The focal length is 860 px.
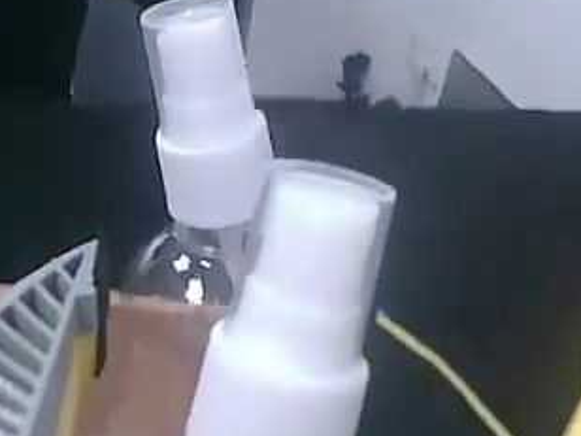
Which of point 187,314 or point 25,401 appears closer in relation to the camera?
point 25,401

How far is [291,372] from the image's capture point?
11.4cm

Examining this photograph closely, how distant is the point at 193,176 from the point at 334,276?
0.06 metres

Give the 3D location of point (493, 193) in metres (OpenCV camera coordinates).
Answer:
(0.105, -0.014, 0.461)

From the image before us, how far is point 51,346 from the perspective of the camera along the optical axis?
0.10 m

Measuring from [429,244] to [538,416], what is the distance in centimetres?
10.2

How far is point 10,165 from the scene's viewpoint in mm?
399

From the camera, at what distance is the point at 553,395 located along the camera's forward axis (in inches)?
13.41

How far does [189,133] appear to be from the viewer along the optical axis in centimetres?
15.4

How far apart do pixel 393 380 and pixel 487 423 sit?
3.5 centimetres

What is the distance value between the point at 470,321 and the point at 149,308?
0.21 metres

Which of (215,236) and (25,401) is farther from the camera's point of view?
(215,236)

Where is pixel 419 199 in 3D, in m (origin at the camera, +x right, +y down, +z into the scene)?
(0.065, -0.010, 0.442)

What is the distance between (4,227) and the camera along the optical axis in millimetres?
358

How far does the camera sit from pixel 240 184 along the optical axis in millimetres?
160

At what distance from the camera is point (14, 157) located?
404 mm

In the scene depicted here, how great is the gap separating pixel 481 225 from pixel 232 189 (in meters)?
0.29

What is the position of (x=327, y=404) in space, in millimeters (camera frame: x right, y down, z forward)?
(5, 24, 116)

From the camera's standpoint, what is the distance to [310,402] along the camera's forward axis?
115 mm

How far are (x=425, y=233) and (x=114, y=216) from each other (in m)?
0.15
